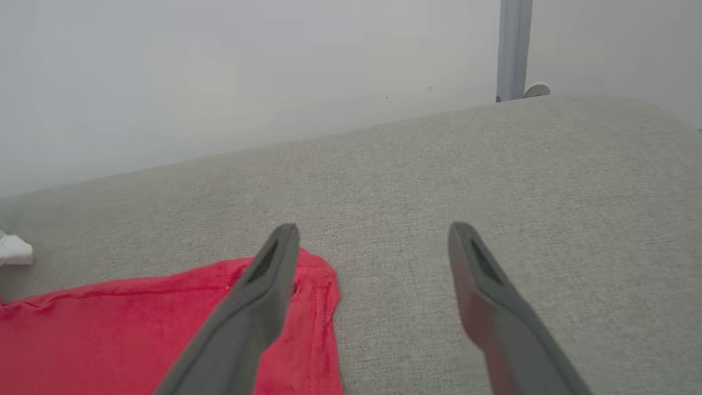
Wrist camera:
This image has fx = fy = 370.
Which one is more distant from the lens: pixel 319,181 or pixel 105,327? Pixel 319,181
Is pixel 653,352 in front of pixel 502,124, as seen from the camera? Yep
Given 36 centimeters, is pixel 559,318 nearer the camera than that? Yep
